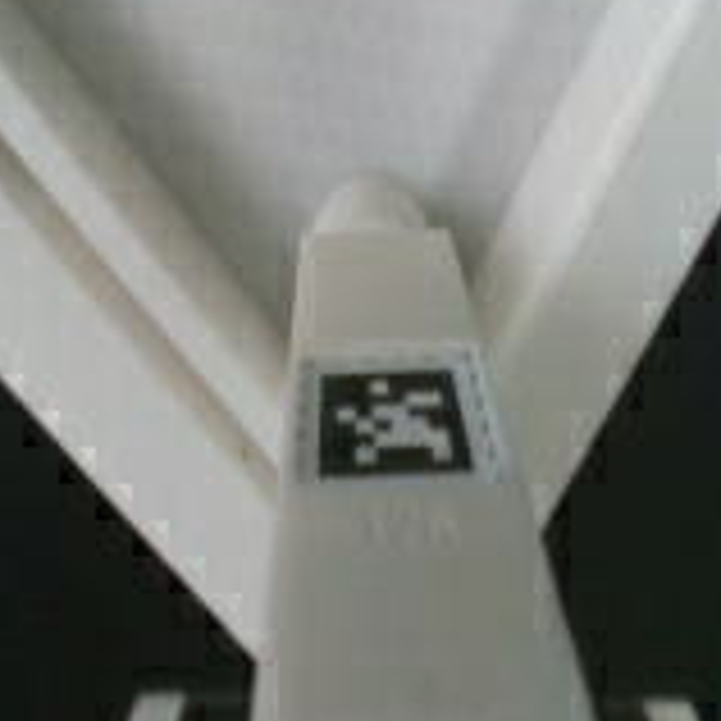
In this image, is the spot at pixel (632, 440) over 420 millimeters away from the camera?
No
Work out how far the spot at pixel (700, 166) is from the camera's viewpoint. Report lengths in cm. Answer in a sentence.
In camera coordinates, the spot at pixel (700, 166) has a depth of 15.2 centimeters.
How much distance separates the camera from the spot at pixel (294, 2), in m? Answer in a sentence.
The range from the camera to the spot at pixel (294, 2) is 0.167 meters.
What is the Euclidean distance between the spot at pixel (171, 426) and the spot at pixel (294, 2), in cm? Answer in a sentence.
The vector from the spot at pixel (171, 426) to the spot at pixel (294, 2) has a length of 6.2 centimeters.
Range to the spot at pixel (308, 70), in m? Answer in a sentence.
The z-distance from the camera to the spot at pixel (308, 70) is 0.171 meters.
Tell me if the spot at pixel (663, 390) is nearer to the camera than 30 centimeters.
Yes
